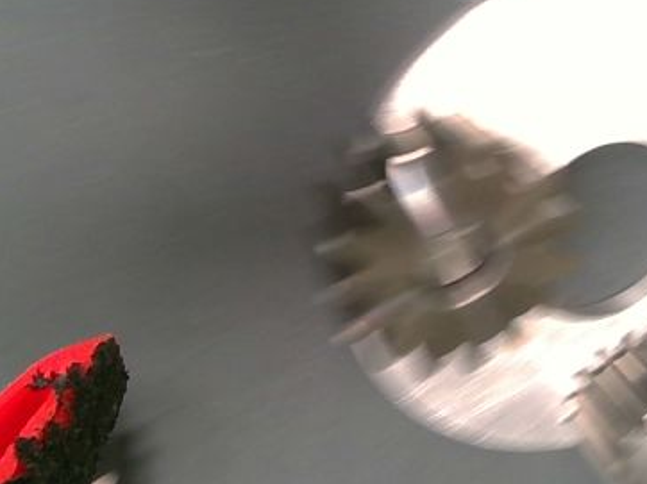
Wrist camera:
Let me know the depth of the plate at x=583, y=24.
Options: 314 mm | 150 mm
150 mm
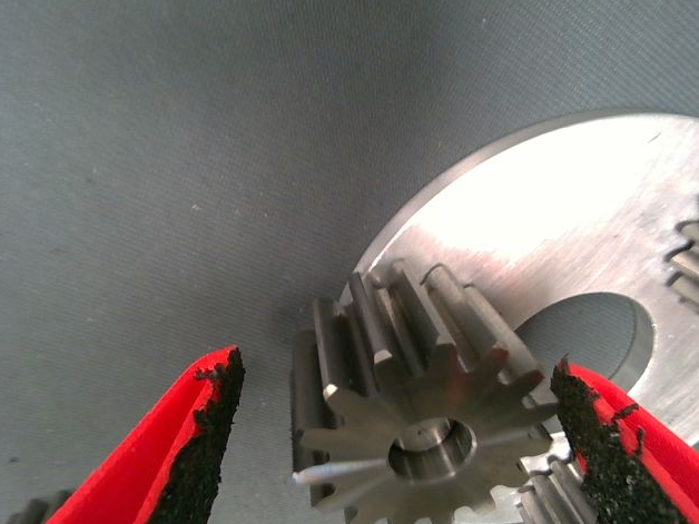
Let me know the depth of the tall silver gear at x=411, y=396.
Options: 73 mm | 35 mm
73 mm
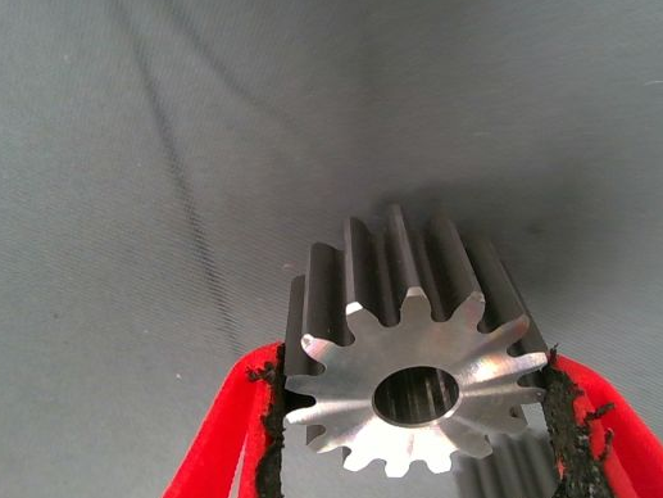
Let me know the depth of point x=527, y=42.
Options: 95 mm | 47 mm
95 mm
